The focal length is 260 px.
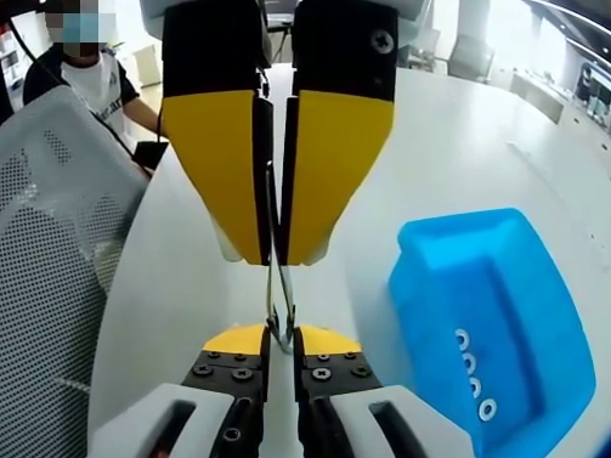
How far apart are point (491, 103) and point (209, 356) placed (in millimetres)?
789

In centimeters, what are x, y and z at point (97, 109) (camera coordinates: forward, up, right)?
(48.0, 32.3, -57.2)

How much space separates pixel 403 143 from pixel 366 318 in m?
0.24

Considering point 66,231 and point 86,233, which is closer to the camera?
point 66,231

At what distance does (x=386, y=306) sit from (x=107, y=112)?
818mm

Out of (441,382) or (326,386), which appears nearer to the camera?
(326,386)

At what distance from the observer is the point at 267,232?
6.8cm

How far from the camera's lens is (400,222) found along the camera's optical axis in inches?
8.37

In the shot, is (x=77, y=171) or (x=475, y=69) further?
(x=475, y=69)

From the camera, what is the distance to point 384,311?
0.16m

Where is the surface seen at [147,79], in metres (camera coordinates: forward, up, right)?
(2.804, 2.203, -2.321)

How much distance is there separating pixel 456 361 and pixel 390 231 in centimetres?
12.9

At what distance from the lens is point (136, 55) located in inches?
95.14

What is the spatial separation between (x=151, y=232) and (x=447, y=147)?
372mm

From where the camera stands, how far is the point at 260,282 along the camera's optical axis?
0.17m

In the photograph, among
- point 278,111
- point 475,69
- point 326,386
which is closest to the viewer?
point 326,386

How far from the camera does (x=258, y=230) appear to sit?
64 mm

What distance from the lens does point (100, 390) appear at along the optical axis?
102 mm

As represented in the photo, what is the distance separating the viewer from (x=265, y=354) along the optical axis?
8.5 cm

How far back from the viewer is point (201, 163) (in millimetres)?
52

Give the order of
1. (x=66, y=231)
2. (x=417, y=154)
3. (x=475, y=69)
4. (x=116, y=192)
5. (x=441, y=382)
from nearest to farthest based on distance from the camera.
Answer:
1. (x=441, y=382)
2. (x=66, y=231)
3. (x=116, y=192)
4. (x=417, y=154)
5. (x=475, y=69)

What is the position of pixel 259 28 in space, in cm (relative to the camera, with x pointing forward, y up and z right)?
(4.0, 4.0, -0.9)

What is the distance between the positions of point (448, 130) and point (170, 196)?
15.92 inches
